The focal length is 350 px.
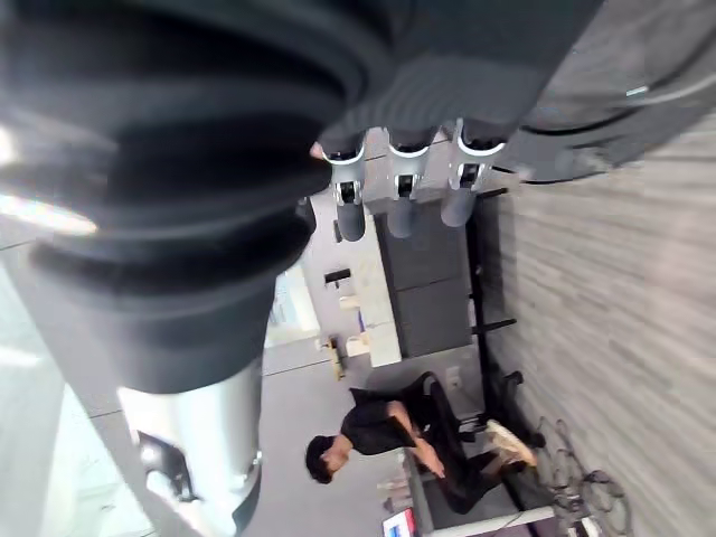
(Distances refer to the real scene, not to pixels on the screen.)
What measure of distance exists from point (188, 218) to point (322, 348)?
2.11 meters

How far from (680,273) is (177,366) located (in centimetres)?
124.7

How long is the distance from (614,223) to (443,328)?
2.819ft

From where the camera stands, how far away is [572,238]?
129.7 cm

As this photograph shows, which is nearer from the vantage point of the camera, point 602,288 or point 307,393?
point 602,288

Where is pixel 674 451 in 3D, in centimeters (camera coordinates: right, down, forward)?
(99.7, 49.7, 104.6)

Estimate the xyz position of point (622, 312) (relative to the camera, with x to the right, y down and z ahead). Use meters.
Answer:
(0.901, 0.087, 1.134)

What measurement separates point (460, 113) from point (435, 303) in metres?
1.72

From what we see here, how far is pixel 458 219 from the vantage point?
0.628 ft

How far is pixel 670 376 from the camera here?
1009 millimetres

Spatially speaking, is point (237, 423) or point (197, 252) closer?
point (197, 252)

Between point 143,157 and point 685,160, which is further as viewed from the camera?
point 685,160

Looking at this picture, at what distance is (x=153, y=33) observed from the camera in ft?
0.14

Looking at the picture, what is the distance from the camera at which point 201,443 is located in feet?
0.32

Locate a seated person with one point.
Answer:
(385, 437)

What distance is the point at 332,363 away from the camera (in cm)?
216.1

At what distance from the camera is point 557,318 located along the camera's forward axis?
149.3 centimetres

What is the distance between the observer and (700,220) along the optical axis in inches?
32.91
